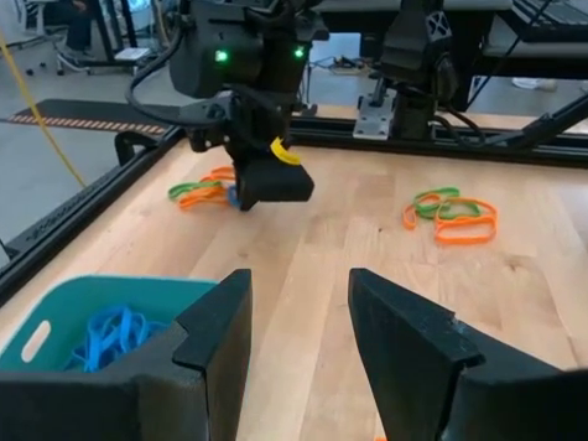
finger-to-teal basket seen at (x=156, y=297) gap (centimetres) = 22.8
